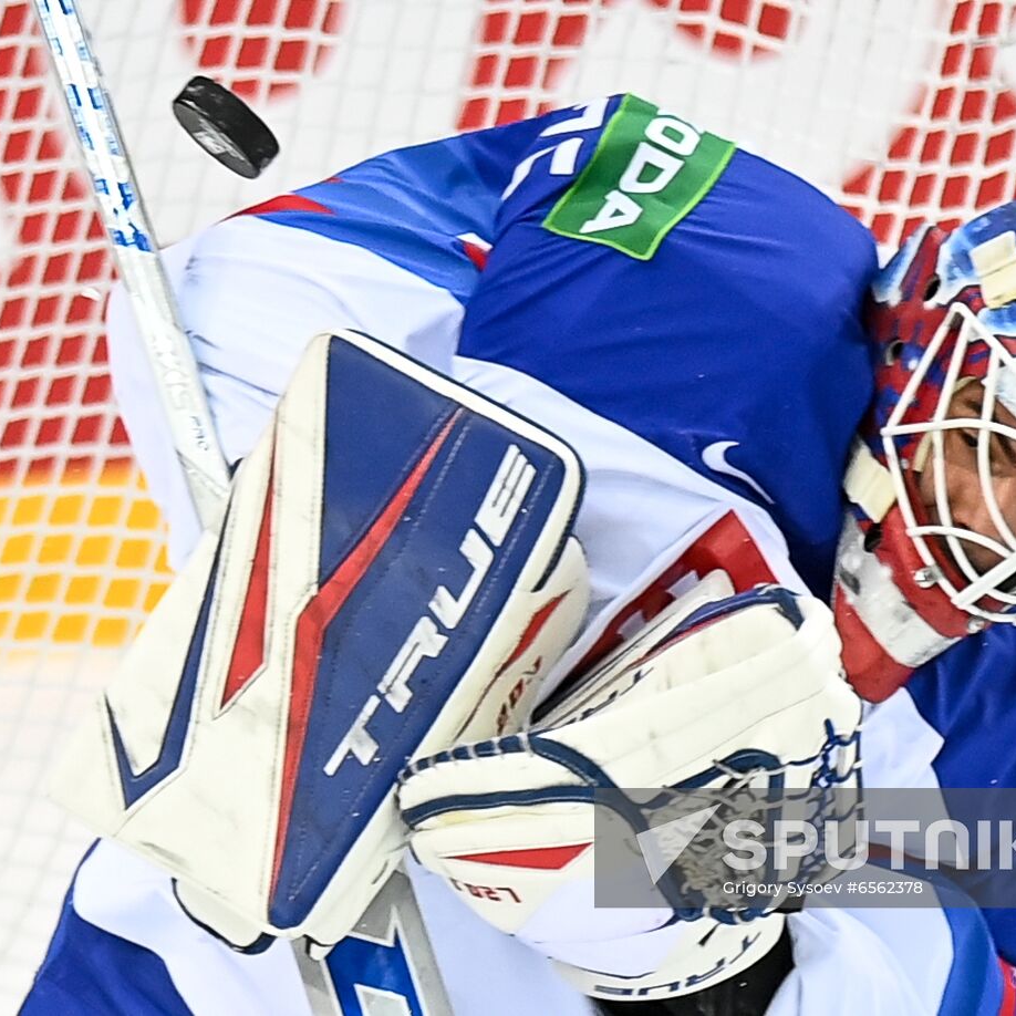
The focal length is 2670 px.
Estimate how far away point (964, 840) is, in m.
1.646
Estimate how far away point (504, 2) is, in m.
2.059
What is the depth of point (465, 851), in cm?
137.0
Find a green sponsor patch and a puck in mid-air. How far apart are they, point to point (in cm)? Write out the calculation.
Green sponsor patch: at (640, 180), depth ≈ 160.0 cm
Puck in mid-air: at (225, 127), depth ≈ 172.2 cm
Gap in the image plane ≈ 26.7 cm
Depth gap = 172.2 − 160.0 = 12.2 cm
Distance = √(gap in the image plane² + depth gap²) = √(26.7² + 12.2²) = 29.4 cm
